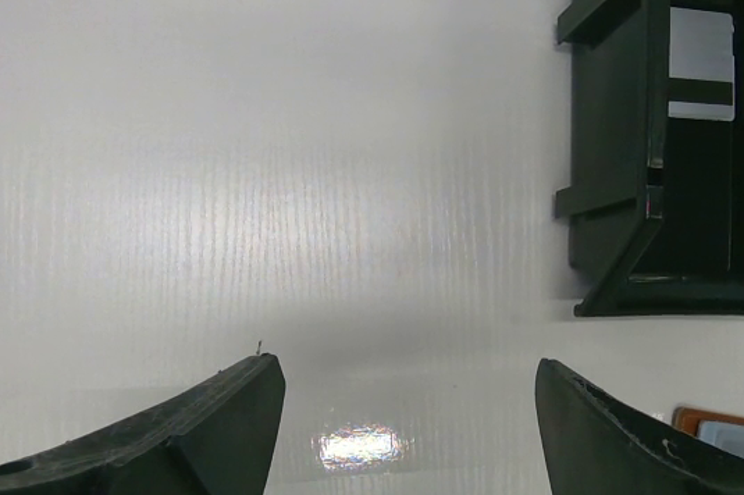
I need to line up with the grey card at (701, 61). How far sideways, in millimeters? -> It comes to 152 millimeters to the right.
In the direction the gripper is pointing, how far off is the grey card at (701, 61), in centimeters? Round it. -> 20 centimeters or so.
